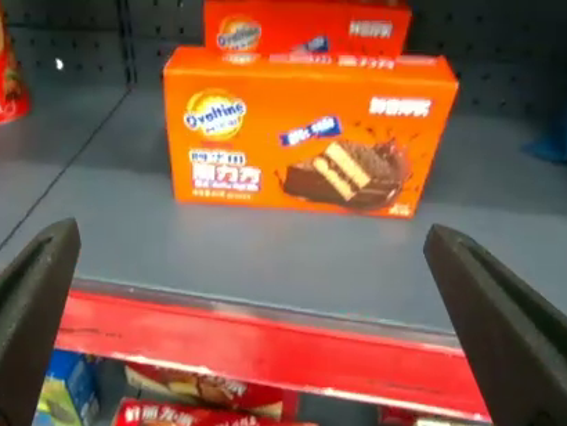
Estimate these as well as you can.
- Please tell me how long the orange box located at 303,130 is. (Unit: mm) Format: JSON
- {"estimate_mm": 185}
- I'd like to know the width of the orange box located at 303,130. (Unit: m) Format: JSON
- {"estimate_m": 0.110}
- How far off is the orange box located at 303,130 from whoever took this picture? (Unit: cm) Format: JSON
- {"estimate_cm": 31.0}
